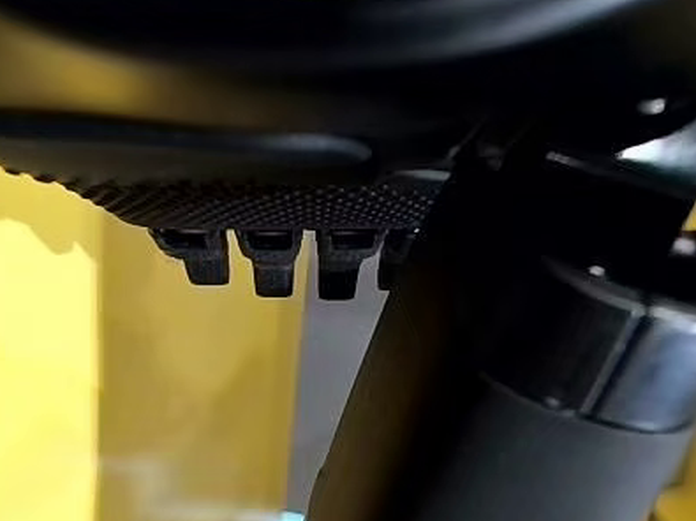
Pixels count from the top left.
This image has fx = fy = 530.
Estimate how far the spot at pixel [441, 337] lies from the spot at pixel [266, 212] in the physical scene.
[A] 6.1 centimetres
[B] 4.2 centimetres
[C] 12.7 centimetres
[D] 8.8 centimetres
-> B
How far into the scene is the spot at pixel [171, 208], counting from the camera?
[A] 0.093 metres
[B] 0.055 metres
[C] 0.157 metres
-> A
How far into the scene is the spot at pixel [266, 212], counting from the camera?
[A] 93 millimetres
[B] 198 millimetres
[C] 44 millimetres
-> A
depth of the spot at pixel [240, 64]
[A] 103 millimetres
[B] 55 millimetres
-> B
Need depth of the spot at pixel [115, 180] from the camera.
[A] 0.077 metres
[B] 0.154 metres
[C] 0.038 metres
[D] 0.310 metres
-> A
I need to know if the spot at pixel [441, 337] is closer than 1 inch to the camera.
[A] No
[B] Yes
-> A
